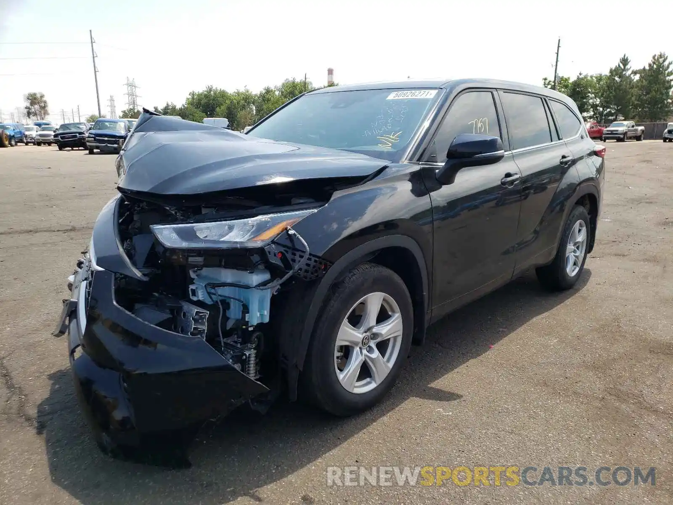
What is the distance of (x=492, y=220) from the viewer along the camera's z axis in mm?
3428

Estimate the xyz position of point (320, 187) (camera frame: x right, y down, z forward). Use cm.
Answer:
(-8, -31, 248)

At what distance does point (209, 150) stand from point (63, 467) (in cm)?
162

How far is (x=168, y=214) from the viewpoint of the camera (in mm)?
2561

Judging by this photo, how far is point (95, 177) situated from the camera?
13883mm

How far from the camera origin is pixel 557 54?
181ft

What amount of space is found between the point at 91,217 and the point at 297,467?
695cm

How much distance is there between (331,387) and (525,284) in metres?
3.24

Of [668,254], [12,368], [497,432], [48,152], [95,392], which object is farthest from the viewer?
[48,152]

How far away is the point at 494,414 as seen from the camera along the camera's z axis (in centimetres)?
286

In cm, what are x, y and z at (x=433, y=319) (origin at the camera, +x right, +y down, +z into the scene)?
(60, 41, 317)

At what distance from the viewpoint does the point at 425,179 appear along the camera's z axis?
9.70ft

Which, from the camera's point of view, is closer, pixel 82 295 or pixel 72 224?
pixel 82 295

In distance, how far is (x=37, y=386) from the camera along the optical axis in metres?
3.05

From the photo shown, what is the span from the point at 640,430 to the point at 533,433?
1.89ft

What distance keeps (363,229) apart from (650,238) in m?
6.12

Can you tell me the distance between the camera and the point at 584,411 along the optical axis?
9.50 ft

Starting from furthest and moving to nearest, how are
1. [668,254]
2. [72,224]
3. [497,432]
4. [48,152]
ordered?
[48,152], [72,224], [668,254], [497,432]

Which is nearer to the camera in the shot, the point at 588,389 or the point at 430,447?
the point at 430,447

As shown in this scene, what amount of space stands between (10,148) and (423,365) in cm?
4174

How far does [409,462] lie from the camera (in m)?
2.44

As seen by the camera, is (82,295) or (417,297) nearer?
(82,295)

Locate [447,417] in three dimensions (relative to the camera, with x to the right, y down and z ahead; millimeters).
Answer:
(608, 900, 2818)
